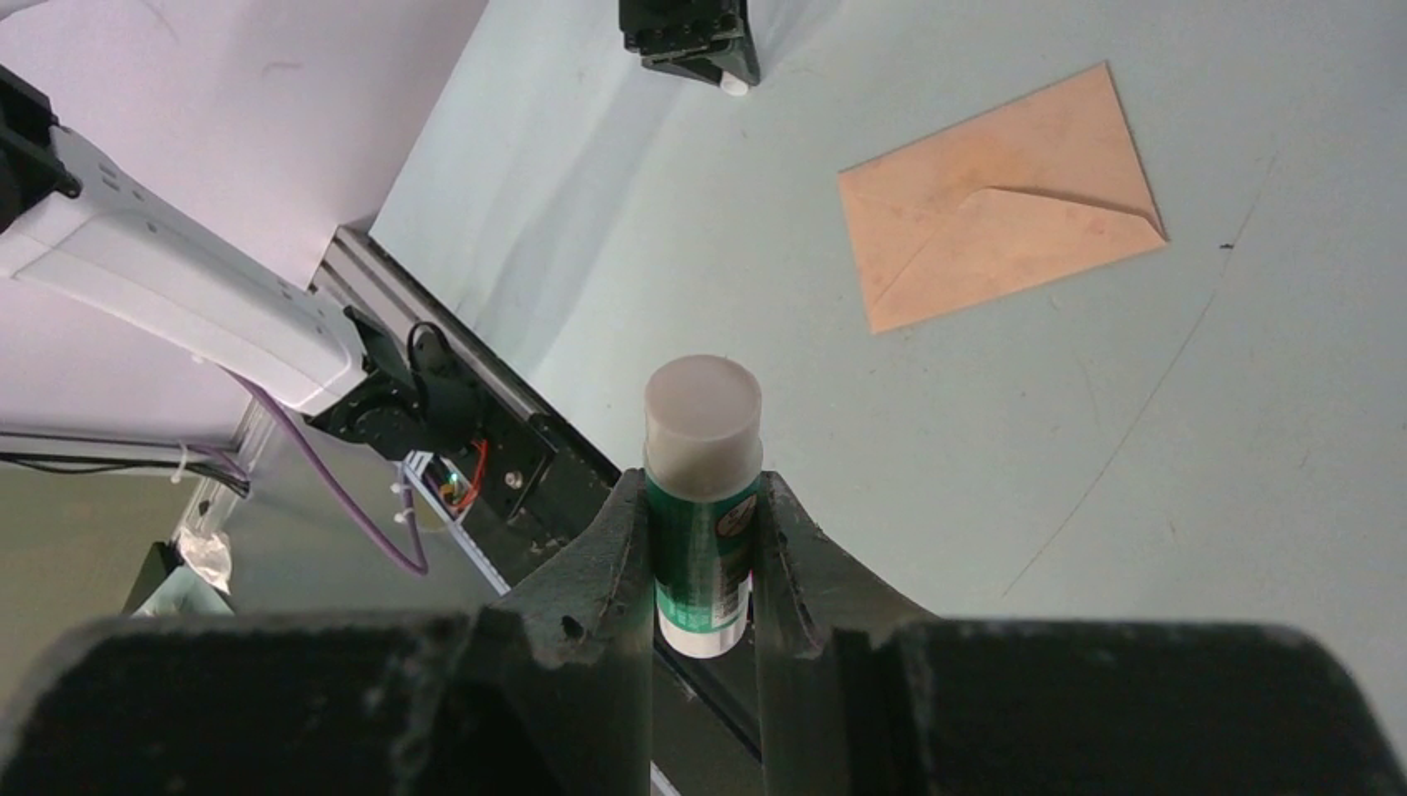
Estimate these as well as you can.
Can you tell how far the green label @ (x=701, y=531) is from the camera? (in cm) It's 11.3 cm away.
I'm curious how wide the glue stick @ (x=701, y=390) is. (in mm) Close to 17 mm.
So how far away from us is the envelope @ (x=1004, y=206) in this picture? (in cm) Maybe 40.5 cm.
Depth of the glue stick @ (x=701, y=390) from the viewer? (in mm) The depth is 105 mm.
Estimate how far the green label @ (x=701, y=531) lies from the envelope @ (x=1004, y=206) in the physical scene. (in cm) About 36.2 cm apart.
